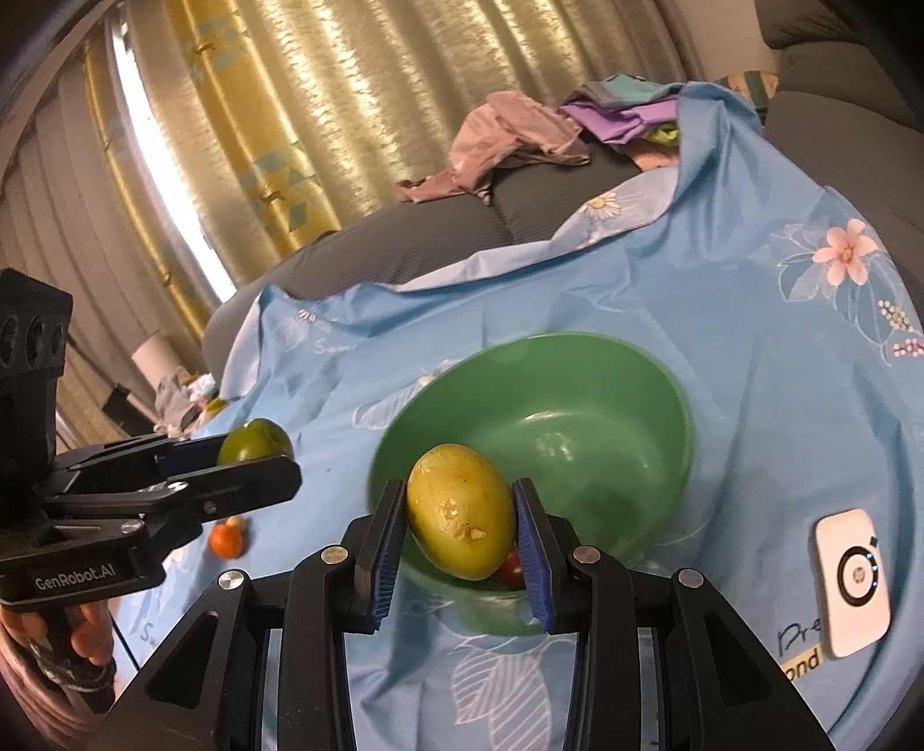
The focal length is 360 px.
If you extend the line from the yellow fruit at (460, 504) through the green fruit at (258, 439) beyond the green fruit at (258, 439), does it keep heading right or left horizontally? Left
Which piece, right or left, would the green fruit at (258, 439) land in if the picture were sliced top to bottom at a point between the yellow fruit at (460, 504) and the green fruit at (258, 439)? Left
